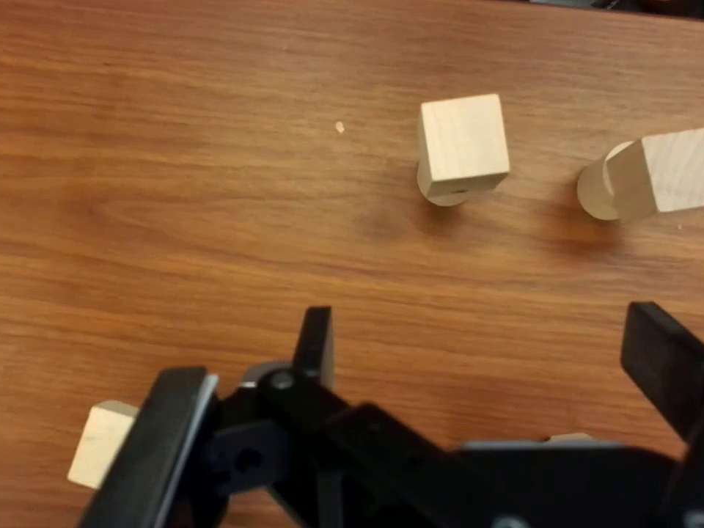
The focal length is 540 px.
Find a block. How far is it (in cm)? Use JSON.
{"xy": [463, 169], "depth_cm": 20.1}
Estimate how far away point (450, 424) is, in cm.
25.4
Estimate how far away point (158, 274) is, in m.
0.26
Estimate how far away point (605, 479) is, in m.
0.09
